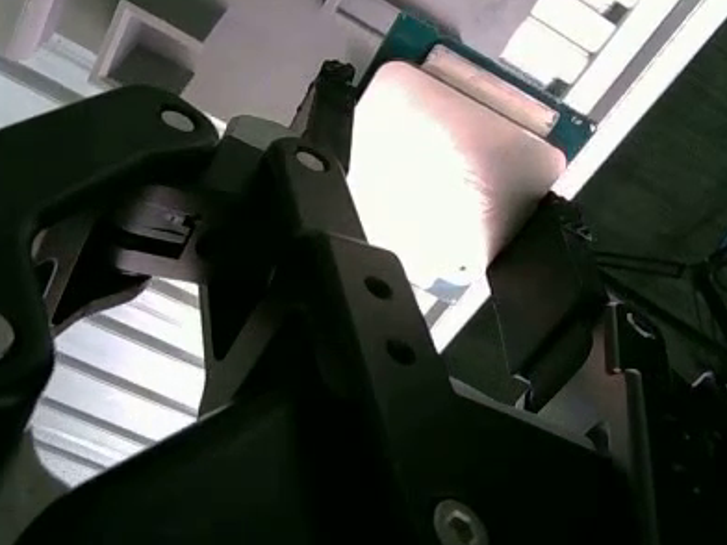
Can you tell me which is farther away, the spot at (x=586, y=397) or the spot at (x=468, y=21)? the spot at (x=468, y=21)
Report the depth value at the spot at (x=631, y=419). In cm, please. 9 cm
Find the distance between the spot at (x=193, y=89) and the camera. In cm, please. 32 cm
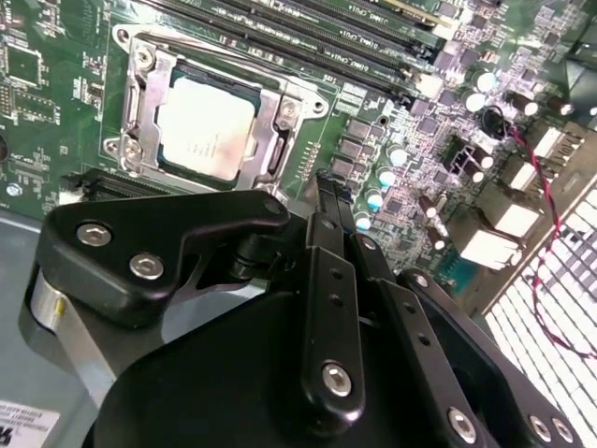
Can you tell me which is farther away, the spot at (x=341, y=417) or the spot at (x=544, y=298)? the spot at (x=544, y=298)
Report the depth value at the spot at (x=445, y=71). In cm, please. 15 cm
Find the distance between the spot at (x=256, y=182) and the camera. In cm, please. 19 cm
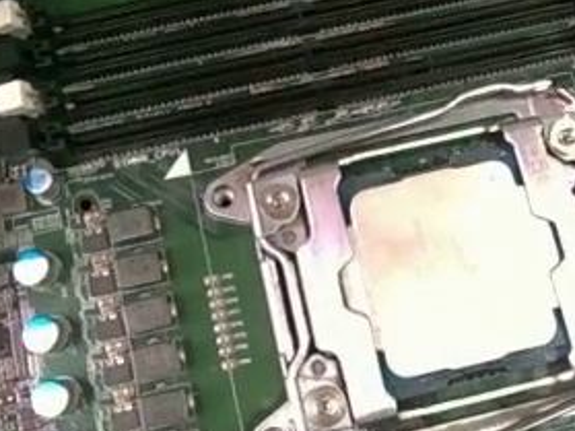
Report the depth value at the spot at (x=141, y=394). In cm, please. 18 cm
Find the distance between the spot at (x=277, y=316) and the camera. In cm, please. 19 cm
